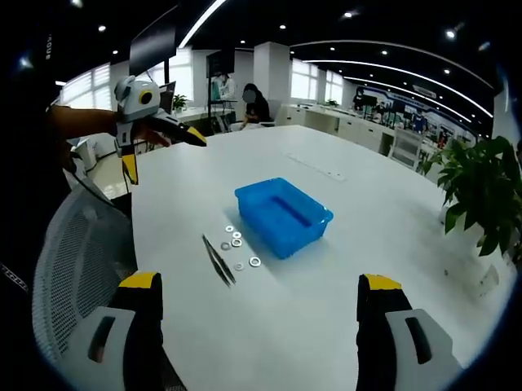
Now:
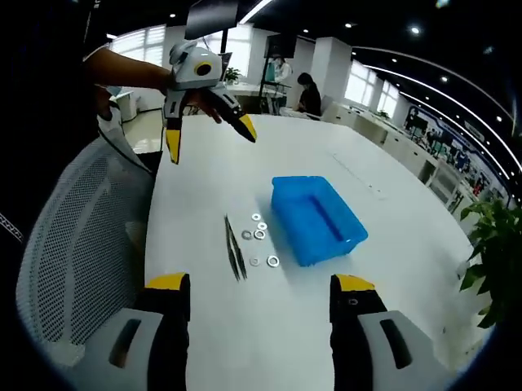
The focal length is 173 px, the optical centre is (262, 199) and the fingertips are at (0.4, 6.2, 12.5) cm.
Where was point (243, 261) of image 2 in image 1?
[228, 268]
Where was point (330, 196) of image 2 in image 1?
[291, 192]
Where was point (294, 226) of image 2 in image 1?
[265, 227]
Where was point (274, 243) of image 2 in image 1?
[251, 246]
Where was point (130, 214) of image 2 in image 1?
[119, 258]
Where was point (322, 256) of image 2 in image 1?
[297, 245]
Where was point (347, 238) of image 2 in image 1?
[315, 223]
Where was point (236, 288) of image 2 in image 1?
[228, 294]
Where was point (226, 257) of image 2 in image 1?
[212, 269]
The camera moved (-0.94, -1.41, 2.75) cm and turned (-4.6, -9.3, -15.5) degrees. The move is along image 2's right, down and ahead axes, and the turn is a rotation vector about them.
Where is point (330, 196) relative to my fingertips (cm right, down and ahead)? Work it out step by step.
Same point in image 1: (291, 192)
Lens distortion: small
With the camera's turn undone = (291, 192) rotated by (4.6, 9.3, 15.5) degrees = (324, 190)
Parallax in x = 324 - 330 = -6 px, too small to triangulate
Estimated depth: about 32.9 cm
Right of the camera: about 13.7 cm
Down from the camera: about -0.6 cm
Offset = (right, down, depth) - fingertips = (13.7, -0.6, 32.9) - (0.4, 6.2, 12.5) = (13.3, -6.8, 20.4) cm
Between the fingers? no
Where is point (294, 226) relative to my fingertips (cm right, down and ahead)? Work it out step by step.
Same point in image 1: (265, 227)
Lens distortion: small
With the camera's turn undone = (265, 227) rotated by (4.6, 9.3, 15.5) degrees = (287, 217)
Parallax in y = 217 - 226 = -9 px, too small to triangulate
Estimated depth: about 25.0 cm
Right of the camera = (x - centre x) * depth / focal length = (294 - 262) * 25.0 / 173 = 4.6 cm
Down from the camera = (y - centre y) * depth / focal length = (226 - 199) * 25.0 / 173 = 3.9 cm
Offset = (right, down, depth) - fingertips = (4.6, 3.9, 25.0) - (0.4, 6.2, 12.5) = (4.2, -2.3, 12.5) cm
Between the fingers? no
